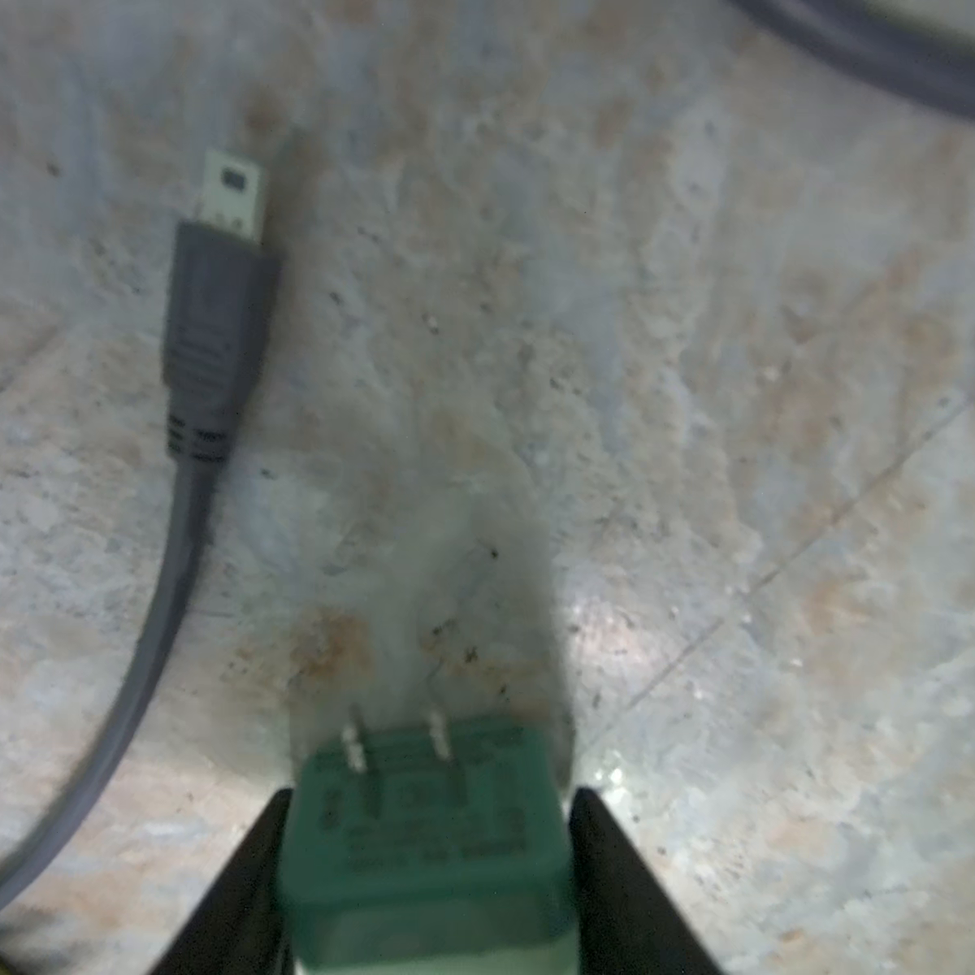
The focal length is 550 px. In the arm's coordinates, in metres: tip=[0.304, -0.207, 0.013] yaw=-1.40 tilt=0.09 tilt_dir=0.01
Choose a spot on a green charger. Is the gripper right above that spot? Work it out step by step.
Green charger: pixel (426, 875)
Spot straight below the gripper: (434, 780)
Gap right in the picture ~ -0.002 m
Gap up in the picture ~ 0.014 m (measured parallel to the ground, though from here the point appears below the landing spot)
Picture right, in the arm's axes = (cos(yaw), sin(yaw)) = (cos(-1.40), sin(-1.40)) = (0.170, -0.985)
Picture up, in the arm's axes = (-sin(yaw), cos(yaw)) = (0.985, 0.170)
Move = gap right * picture right + gap up * picture up = -0.002 * (0.170, -0.985) + 0.014 * (0.985, 0.170) = (0.013, 0.004) m
New position = tip + move = (0.304, -0.207) + (0.013, 0.004) = (0.317, -0.203) m
Length of the move = sqrt(0.013**2 + 0.004**2) = 0.014 m
Lined up (within 0.02 m)? 0.014 < 0.02, so yes
